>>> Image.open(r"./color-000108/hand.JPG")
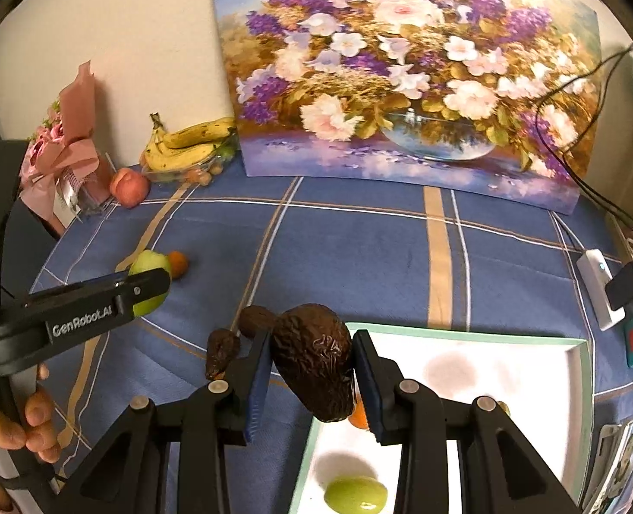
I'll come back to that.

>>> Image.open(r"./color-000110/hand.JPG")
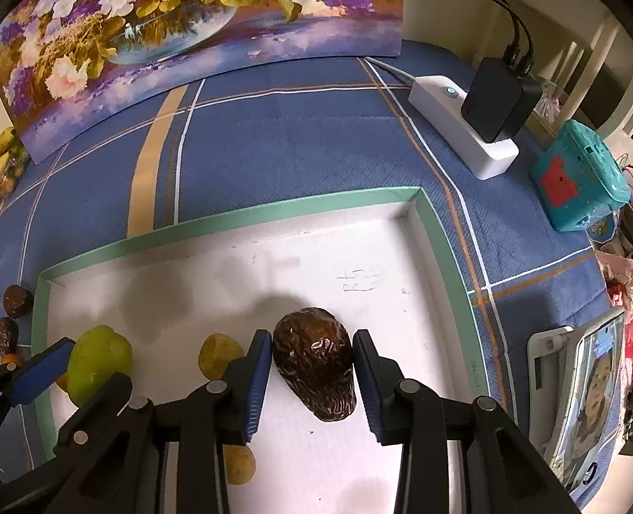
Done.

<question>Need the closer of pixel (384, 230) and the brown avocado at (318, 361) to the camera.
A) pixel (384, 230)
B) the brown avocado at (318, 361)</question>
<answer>B) the brown avocado at (318, 361)</answer>
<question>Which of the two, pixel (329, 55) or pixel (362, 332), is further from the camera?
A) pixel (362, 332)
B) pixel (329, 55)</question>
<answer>B) pixel (329, 55)</answer>
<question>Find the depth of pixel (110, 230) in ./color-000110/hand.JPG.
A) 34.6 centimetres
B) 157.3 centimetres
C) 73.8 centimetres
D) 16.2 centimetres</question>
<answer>D) 16.2 centimetres</answer>
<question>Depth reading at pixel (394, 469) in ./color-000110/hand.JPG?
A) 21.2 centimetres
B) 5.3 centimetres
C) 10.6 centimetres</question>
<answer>C) 10.6 centimetres</answer>
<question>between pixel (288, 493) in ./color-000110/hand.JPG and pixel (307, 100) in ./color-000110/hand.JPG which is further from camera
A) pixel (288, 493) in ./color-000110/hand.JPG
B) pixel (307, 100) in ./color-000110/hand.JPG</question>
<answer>B) pixel (307, 100) in ./color-000110/hand.JPG</answer>
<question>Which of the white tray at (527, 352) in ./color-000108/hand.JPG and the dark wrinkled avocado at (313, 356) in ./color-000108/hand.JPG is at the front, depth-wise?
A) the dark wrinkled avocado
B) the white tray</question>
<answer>A) the dark wrinkled avocado</answer>
